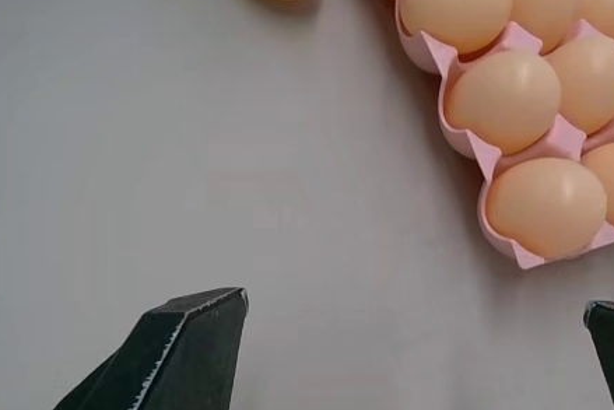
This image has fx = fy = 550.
What does the egg at (547, 202) measure across? [centimetres] -> 4.2
